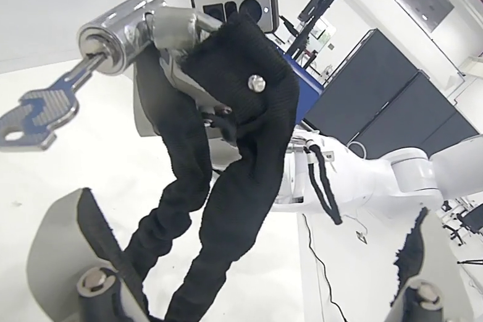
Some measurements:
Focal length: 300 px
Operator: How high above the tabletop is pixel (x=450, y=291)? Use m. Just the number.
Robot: 0.274
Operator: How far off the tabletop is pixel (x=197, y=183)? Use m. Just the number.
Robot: 0.211
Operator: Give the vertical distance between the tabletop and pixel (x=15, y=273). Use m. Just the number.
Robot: 0.000
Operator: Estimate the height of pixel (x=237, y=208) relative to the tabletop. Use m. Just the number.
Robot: 0.226
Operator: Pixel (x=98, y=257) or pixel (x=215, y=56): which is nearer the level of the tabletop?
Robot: pixel (x=98, y=257)
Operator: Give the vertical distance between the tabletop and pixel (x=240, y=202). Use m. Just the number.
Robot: 0.230
